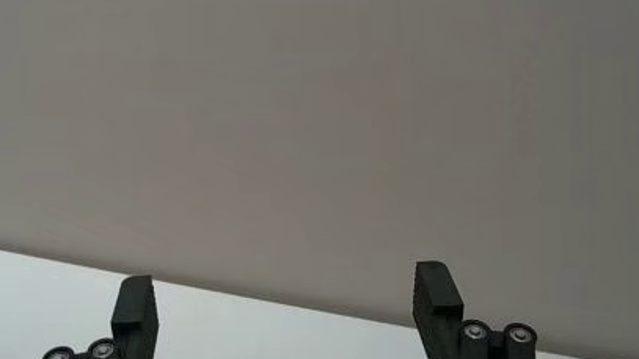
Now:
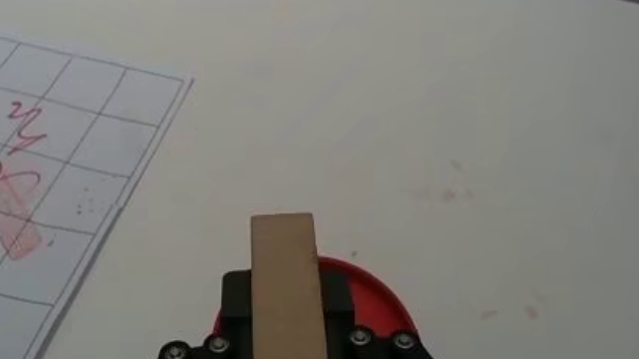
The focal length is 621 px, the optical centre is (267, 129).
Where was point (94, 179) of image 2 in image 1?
out of view
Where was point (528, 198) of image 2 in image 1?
out of view
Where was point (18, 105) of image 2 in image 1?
out of view
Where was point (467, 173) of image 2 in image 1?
out of view
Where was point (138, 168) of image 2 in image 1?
out of view
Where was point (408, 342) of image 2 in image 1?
on the gripper
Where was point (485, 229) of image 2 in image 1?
out of view
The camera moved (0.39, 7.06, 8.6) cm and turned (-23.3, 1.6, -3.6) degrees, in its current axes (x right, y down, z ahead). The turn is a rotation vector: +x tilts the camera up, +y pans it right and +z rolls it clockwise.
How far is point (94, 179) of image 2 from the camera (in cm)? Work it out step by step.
Same point in image 1: out of view, so can't triangulate
Depth by eye ≈ 23.3 cm
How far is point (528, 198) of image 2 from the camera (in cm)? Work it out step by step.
Same point in image 1: out of view, so can't triangulate
Depth by eye ≈ 24.6 cm
